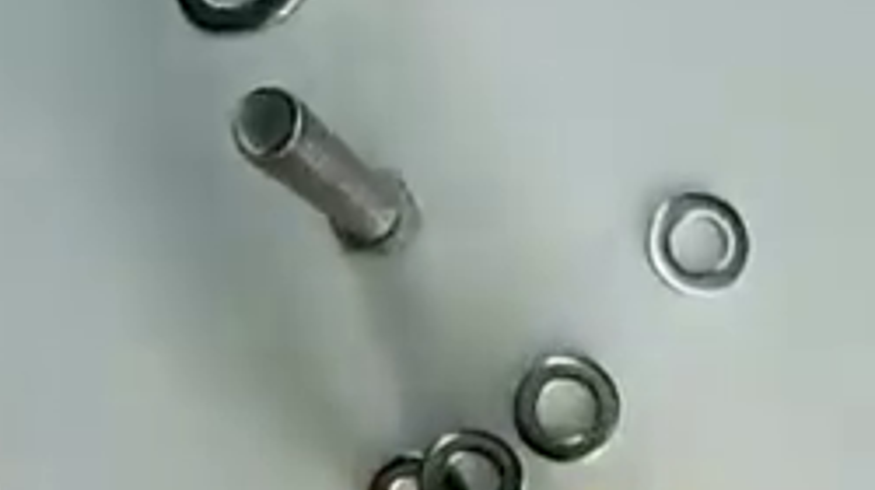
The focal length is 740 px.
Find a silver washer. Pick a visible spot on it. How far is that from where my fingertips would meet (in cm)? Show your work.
Where the fingertips would meet: at (505, 480), depth ≈ 12.8 cm
Silver washer: at (705, 281), depth ≈ 13.3 cm
Forward = object depth − fingertip depth = 13.3 − 12.8 = 0.5 cm
Right of the fingertips ≈ 3.8 cm
Down from the fingertips ≈ -3.6 cm
Total distance = √(forward² + right² + down²) = √(0.5² + 3.8² + (-3.6)²) = 5.3 cm
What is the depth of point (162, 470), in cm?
13.7
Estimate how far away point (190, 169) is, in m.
0.151
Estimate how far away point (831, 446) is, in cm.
12.2
